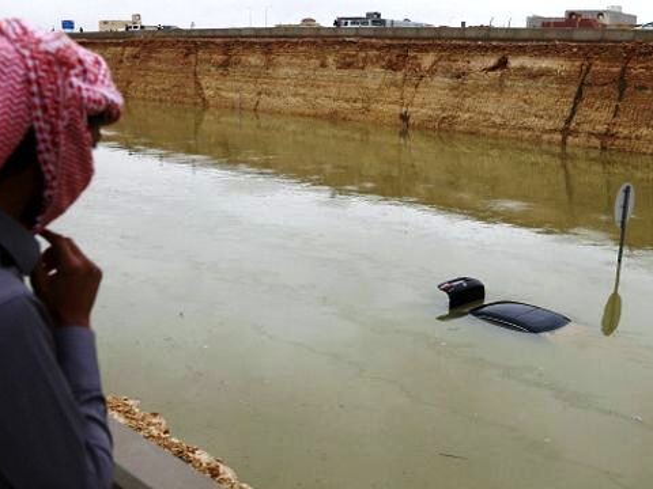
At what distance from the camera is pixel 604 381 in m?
6.89

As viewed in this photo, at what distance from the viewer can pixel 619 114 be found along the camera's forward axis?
24753mm

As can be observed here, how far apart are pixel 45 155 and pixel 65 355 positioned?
1.14ft

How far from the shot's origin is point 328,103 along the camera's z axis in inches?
1338

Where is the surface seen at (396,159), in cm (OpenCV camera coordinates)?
(204, -249, 2218)

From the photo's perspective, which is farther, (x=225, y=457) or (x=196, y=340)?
(x=196, y=340)

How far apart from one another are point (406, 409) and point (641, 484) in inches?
69.4

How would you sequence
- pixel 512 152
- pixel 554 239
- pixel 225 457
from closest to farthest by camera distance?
pixel 225 457, pixel 554 239, pixel 512 152

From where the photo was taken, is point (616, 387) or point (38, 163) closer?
point (38, 163)

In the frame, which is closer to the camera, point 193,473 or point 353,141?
point 193,473

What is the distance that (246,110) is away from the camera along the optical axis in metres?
37.6

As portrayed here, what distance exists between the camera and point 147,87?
4414cm

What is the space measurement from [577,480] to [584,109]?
2244cm

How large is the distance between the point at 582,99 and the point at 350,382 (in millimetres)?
21875

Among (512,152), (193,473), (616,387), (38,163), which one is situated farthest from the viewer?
(512,152)

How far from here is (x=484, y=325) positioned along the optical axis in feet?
26.4

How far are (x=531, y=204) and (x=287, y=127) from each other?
16.2 meters

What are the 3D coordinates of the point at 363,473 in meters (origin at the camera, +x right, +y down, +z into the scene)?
(0.25, 1.55, 5.10)

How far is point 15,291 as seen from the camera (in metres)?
1.07

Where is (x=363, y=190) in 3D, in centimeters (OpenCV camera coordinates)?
(84, -121, 1698)

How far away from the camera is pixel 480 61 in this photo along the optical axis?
1156 inches

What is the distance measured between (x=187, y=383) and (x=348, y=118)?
89.6 feet

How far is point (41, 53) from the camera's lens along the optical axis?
1214 mm
